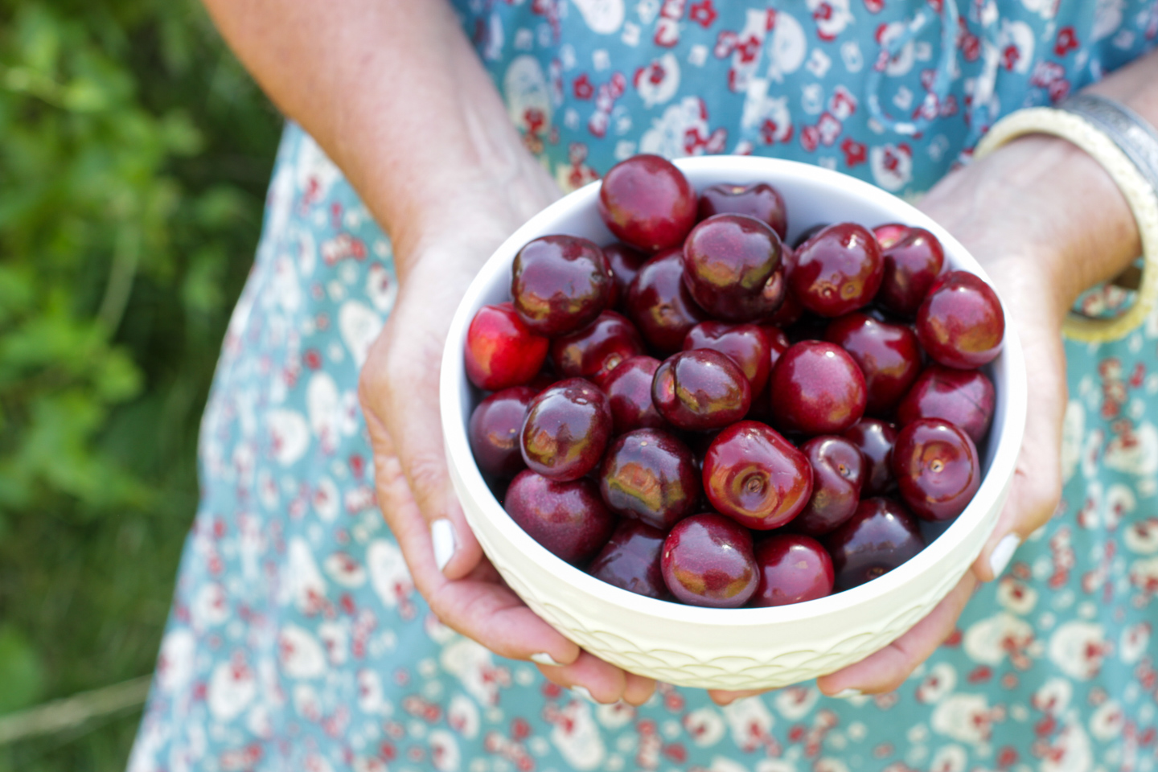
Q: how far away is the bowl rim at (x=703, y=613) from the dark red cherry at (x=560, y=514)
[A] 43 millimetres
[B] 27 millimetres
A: A
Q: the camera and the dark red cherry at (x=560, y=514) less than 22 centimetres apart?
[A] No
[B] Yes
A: A
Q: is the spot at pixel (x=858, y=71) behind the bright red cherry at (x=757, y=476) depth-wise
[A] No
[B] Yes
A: B
